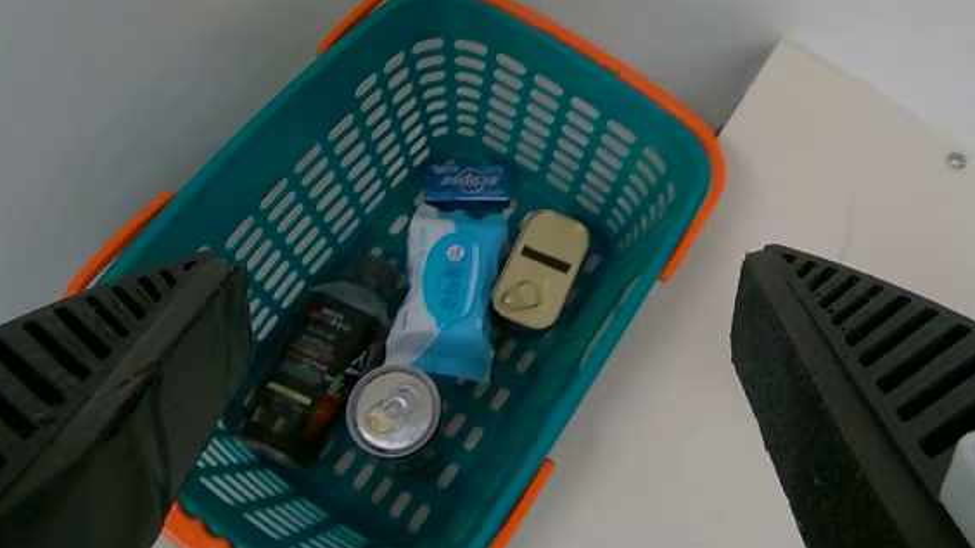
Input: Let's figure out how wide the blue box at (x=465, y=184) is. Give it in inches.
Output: About 1.7 inches
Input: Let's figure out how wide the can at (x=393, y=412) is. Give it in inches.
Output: About 2.2 inches
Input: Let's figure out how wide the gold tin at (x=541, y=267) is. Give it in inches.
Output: About 2.2 inches
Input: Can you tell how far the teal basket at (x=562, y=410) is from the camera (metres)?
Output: About 0.361 metres
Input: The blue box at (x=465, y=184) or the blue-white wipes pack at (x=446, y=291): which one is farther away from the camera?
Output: The blue box
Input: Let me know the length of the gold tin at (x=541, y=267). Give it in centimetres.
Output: About 9.9 centimetres
